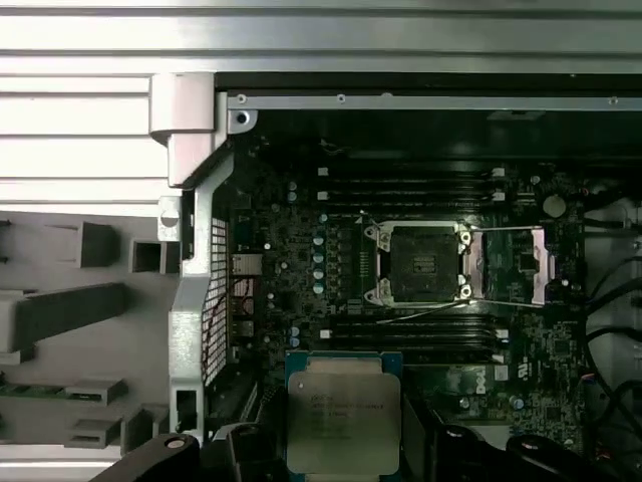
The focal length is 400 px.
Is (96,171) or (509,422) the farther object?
(96,171)

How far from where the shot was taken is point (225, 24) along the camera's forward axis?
37.0 cm

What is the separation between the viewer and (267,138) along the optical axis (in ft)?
0.918

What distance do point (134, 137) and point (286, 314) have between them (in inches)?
8.53

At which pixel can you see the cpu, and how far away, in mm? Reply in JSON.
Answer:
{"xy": [343, 422], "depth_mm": 149}

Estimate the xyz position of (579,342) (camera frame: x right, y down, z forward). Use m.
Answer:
(0.228, 0.086, 0.345)

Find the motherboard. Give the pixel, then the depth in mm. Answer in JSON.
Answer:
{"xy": [302, 261], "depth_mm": 345}

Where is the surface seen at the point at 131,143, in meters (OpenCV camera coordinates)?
(-0.174, -0.095, 0.369)

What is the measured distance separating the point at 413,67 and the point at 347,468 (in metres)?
0.342

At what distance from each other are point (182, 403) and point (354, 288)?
183 millimetres

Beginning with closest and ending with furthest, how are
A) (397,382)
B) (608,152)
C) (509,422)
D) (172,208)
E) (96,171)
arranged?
(397,382) < (172,208) < (608,152) < (509,422) < (96,171)

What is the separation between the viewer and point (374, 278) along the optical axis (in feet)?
1.128

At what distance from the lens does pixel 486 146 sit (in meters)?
0.309

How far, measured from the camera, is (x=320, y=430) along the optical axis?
0.149m

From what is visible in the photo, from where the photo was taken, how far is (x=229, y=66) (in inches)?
14.57

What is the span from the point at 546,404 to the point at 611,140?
223mm

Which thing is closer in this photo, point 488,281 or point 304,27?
point 488,281

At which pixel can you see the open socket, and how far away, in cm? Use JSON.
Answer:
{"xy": [417, 263], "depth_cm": 34.3}

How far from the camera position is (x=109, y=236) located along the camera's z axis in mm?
356

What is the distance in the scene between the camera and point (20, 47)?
14.56 inches
